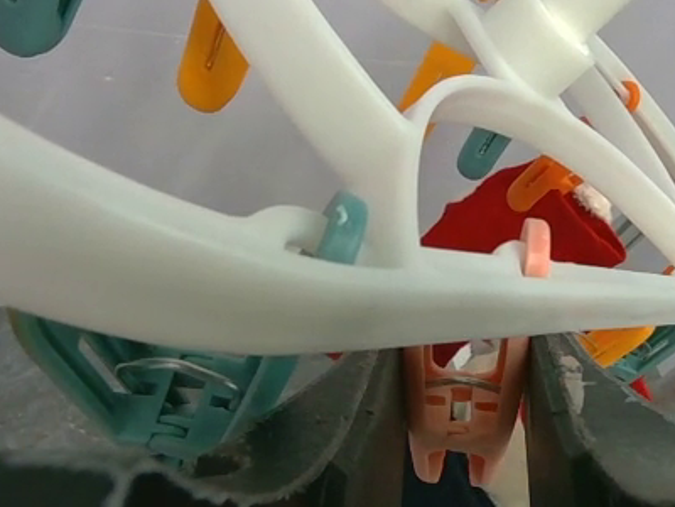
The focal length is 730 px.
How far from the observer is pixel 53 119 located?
49.6 centimetres

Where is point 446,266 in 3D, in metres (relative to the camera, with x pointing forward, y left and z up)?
(0.106, -0.016, -0.002)

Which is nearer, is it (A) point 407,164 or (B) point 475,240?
(A) point 407,164

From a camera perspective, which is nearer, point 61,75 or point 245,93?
point 61,75

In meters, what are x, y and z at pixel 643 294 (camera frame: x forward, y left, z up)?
(0.133, -0.059, -0.008)

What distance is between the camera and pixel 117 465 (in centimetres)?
3.7

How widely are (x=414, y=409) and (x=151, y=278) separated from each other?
0.066 m

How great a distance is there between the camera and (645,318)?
0.136 m

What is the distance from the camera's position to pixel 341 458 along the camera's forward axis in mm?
77

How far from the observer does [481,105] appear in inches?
5.43

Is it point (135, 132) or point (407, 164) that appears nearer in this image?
point (407, 164)

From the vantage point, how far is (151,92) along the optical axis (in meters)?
0.497

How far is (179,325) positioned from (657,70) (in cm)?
63.1

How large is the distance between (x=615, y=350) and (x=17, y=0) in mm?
164

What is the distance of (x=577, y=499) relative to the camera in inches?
2.54

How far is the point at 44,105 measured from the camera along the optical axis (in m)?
0.485
